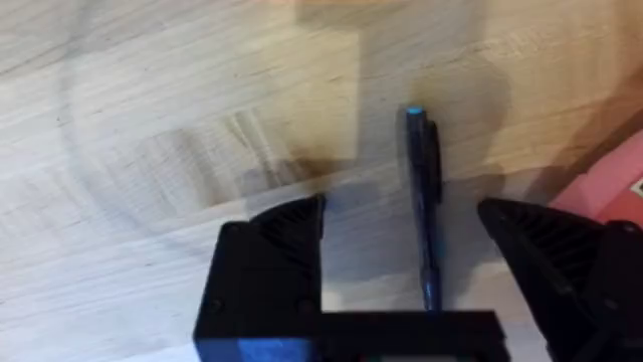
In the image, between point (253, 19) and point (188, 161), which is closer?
point (253, 19)

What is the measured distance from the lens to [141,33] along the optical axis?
17.5cm

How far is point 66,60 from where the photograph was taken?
0.18 m

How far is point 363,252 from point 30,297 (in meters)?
0.21

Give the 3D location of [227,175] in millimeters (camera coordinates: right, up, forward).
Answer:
(-50, 5, 201)

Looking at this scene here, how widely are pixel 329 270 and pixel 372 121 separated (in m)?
0.09

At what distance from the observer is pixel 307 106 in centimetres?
18.8

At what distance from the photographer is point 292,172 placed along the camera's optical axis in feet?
0.66

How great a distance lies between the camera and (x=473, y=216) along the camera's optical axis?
212mm

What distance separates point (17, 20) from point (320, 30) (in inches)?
5.62

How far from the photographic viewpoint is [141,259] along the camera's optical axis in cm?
21.9

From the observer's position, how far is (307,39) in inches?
6.96

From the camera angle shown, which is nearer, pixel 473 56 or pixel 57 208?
pixel 473 56

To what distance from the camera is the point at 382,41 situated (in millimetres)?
178

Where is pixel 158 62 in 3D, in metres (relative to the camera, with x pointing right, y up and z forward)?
(-0.079, 0.060, 0.180)

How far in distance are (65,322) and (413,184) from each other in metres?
0.23

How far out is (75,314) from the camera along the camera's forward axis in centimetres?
23.3

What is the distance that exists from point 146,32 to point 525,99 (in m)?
0.19

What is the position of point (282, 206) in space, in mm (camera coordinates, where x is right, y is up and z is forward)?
(-18, -11, 181)

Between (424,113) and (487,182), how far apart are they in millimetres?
57
